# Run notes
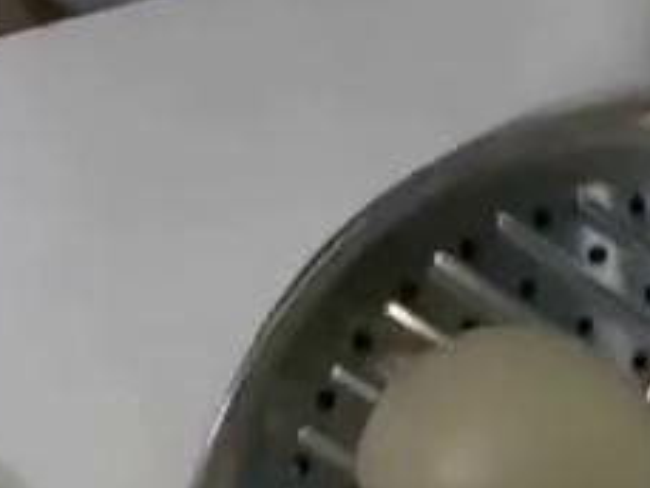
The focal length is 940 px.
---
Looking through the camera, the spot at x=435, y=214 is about 12.1 inches away.
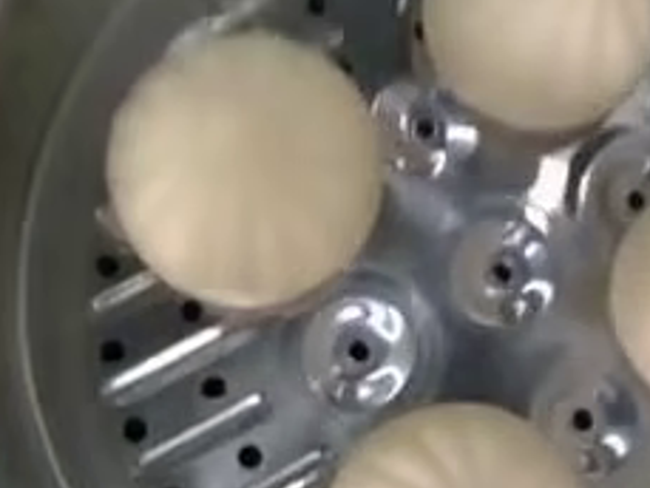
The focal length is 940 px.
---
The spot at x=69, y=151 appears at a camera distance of 11.0 inches.
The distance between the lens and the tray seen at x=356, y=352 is 11.0 inches.
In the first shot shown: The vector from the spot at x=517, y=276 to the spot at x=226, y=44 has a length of 8.4 inches.
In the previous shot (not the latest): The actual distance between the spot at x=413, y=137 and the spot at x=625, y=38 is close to 4.8 inches.
